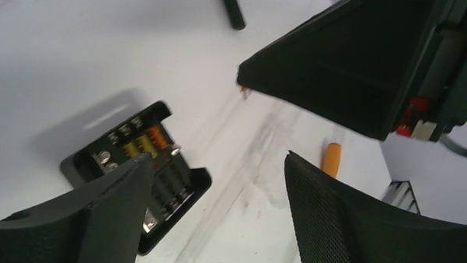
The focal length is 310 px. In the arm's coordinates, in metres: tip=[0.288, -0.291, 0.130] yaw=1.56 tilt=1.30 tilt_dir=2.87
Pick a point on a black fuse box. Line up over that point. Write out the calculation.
Black fuse box: pixel (177, 185)
Going straight down, the gripper lands at: (104, 180)
Error right in the picture ≈ 0.051 m
Error up in the picture ≈ -0.002 m
Picture right, in the arm's axes = (cos(yaw), sin(yaw)) = (cos(1.56), sin(1.56)) = (0.011, 1.000)
Picture up, in the arm's axes = (-sin(yaw), cos(yaw)) = (-1.000, 0.011)
Move = error right × picture right + error up × picture up = 0.051 × (0.011, 1.000) + (-0.002) × (-1.000, 0.011) = (0.003, 0.051) m
New position = tip + move = (0.288, -0.291) + (0.003, 0.051) = (0.291, -0.240) m
Distance to move = √(0.003² + 0.051²) = 0.051 m
Lined up already (within 0.02 m)? 0.051 ≥ 0.02, so no
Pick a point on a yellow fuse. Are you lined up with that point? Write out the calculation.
Yellow fuse: pixel (144, 144)
Going straight down, the gripper lands at: (104, 180)
Error right in the picture ≈ 0.015 m
Error up in the picture ≈ 0.025 m
Picture right, in the arm's axes = (cos(yaw), sin(yaw)) = (cos(1.56), sin(1.56)) = (0.011, 1.000)
Picture up, in the arm's axes = (-sin(yaw), cos(yaw)) = (-1.000, 0.011)
Move = error right × picture right + error up × picture up = 0.015 × (0.011, 1.000) + 0.025 × (-1.000, 0.011) = (-0.025, 0.015) m
New position = tip + move = (0.288, -0.291) + (-0.025, 0.015) = (0.263, -0.276) m
Distance to move = √((-0.025)² + 0.015²) = 0.029 m
Lined up (within 0.02 m)? 0.029 ≥ 0.02, so no
